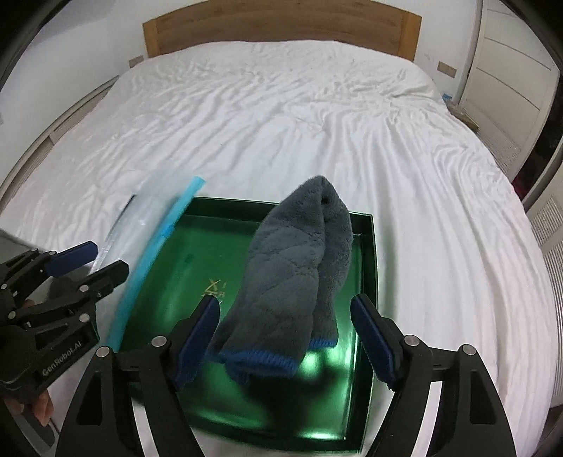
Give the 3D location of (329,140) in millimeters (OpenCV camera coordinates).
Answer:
(62, -137, 281)

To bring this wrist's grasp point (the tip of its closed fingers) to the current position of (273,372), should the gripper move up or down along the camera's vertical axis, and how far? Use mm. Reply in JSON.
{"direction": "down", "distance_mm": 28}

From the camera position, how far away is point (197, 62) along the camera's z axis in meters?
0.65

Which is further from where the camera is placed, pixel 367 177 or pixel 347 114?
pixel 347 114

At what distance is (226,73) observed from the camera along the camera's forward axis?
0.56 metres

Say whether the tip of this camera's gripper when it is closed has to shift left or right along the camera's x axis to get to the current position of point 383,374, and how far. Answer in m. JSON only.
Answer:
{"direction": "right", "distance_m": 0.036}

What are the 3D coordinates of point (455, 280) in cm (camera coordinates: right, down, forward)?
(15.8, 3.9, 15.4)

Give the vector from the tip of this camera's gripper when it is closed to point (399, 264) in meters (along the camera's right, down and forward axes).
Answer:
(0.097, -0.014, 0.039)

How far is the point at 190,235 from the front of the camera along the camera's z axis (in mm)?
207

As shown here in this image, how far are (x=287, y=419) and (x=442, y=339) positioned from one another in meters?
0.13

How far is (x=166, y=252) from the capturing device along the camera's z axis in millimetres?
194

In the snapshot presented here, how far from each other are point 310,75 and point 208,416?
745mm

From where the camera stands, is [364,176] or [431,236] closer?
[431,236]

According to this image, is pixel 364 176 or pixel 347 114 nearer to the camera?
pixel 364 176

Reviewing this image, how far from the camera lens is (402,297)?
151mm

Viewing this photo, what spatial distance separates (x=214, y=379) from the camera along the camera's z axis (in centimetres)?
13.3

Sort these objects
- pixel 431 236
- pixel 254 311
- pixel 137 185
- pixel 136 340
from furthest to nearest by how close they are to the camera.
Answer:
1. pixel 137 185
2. pixel 431 236
3. pixel 136 340
4. pixel 254 311

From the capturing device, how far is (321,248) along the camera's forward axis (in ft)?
0.39

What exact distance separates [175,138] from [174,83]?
1.775ft

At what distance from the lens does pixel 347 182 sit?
8.93 inches

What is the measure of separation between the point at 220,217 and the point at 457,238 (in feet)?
0.84

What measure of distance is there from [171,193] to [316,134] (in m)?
0.21

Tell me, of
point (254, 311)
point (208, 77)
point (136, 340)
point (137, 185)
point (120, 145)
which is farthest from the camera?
point (208, 77)

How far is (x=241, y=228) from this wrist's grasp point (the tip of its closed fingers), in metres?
0.10

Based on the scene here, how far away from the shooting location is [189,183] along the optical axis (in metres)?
0.23

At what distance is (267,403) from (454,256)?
21.1 cm

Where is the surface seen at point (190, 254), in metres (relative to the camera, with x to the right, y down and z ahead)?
(-0.090, 0.015, 0.194)
